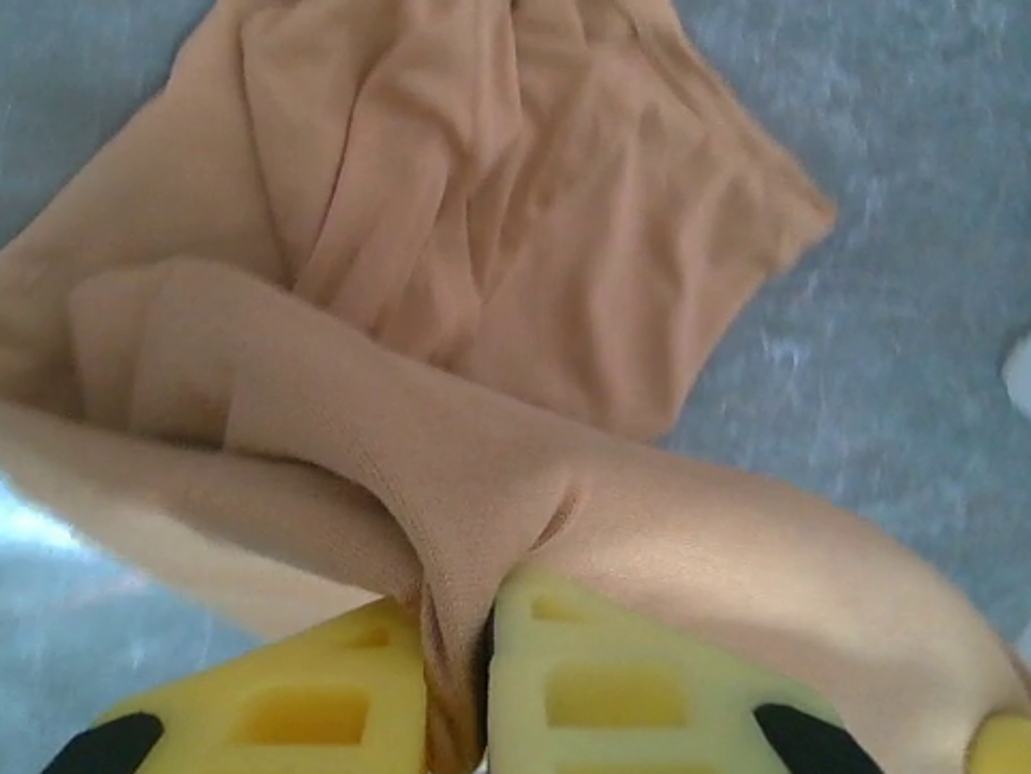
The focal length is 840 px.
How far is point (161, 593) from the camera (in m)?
0.249
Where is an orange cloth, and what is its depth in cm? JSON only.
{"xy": [443, 125], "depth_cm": 21.9}
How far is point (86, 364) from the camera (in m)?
0.189
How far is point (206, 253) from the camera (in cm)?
20.2
